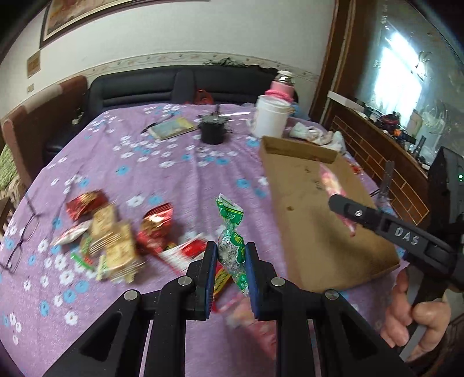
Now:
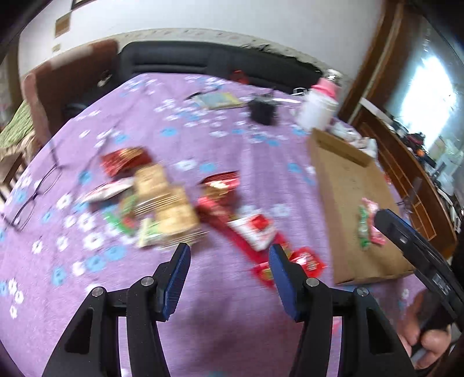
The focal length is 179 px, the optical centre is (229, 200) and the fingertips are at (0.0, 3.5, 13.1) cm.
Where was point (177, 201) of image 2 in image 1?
[120, 239]
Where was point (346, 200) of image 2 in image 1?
[307, 205]
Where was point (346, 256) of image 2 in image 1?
[300, 266]
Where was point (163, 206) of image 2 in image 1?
[109, 244]
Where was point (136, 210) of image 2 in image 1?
[90, 250]
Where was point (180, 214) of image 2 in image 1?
[121, 250]
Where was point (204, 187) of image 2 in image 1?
[143, 222]
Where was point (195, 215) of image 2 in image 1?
[133, 249]
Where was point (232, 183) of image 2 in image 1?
[166, 214]
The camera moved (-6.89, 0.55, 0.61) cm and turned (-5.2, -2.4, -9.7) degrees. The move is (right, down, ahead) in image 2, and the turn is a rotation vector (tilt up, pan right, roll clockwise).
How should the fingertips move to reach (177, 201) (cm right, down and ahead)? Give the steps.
In image 1: (120, 239)
Lens distortion: too large to triangulate
Estimated depth ≈ 17.9 cm
Right of the camera = (x − centre x) × depth ÷ focal length = (177 − 229) × 17.9 ÷ 179 = -5.2 cm
Down from the camera = (y − centre y) × depth ÷ focal length = (201 − 200) × 17.9 ÷ 179 = 0.1 cm
From the fingertips = (right, down, depth) − fingertips = (-5.2, 0.1, 17.9) − (0.0, 3.5, 13.1) = (-5.2, -3.4, 4.8) cm
Between the fingers? no
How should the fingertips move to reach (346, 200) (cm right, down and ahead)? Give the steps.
In image 1: (307, 205)
Lens distortion: too large to triangulate
Estimated depth ≈ 26.9 cm
Right of the camera ≈ 21.0 cm
Down from the camera ≈ 0.1 cm
From the fingertips = (right, down, depth) − fingertips = (21.0, 0.1, 26.9) − (0.0, 3.5, 13.1) = (21.0, -3.4, 13.8) cm
Between the fingers? no
